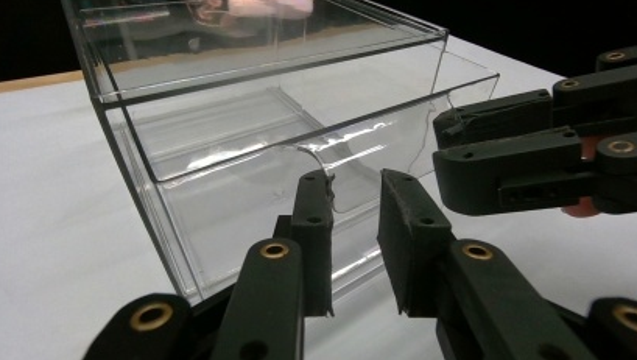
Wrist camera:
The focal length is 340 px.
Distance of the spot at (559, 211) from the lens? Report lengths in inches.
roughly 9.3 inches
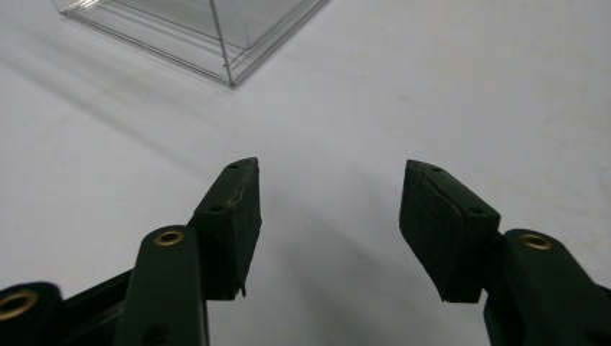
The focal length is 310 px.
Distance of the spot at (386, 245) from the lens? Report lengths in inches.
roughly 5.1 inches
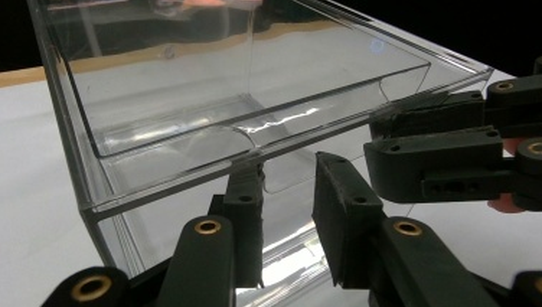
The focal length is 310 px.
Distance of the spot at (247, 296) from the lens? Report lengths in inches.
roughly 6.6 inches
